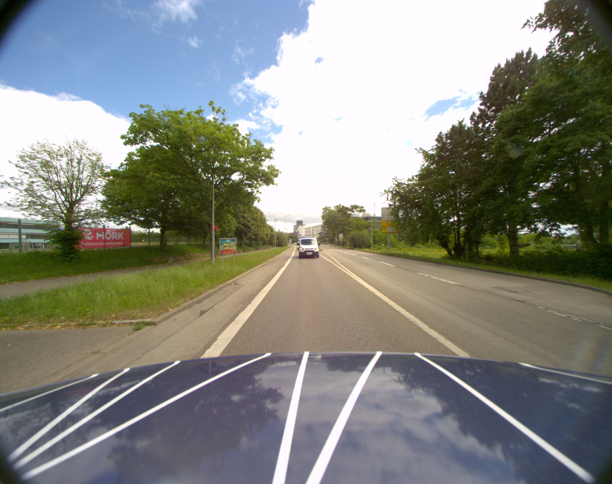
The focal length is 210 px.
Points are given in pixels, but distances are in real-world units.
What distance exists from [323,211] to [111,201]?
63111mm

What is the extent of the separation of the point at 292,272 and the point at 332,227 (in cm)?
6215

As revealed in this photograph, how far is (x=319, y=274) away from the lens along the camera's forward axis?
1095 centimetres

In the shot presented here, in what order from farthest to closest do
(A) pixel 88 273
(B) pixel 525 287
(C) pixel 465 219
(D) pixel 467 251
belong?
(D) pixel 467 251 → (C) pixel 465 219 → (A) pixel 88 273 → (B) pixel 525 287

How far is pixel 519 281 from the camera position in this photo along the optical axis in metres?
8.97

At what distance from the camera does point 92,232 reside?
1307cm

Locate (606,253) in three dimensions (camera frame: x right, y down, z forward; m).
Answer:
(15.76, 0.50, 11.31)

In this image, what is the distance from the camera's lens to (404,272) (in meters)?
11.3

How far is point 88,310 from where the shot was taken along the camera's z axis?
494 centimetres

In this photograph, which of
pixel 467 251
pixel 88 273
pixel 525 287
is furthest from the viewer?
pixel 467 251

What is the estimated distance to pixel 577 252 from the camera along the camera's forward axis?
40.9ft

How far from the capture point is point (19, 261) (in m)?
11.1

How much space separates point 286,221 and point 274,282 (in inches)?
2428

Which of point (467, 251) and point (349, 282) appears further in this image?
point (467, 251)

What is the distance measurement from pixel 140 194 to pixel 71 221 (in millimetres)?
4093

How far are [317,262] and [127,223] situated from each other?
18.0 meters

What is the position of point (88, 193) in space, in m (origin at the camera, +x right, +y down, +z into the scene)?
(-13.06, -3.02, 12.84)

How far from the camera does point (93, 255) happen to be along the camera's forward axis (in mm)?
14977

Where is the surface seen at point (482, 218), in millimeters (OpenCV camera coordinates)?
(14400, -2139, 17651)

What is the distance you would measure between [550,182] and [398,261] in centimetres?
974

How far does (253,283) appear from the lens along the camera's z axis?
907cm
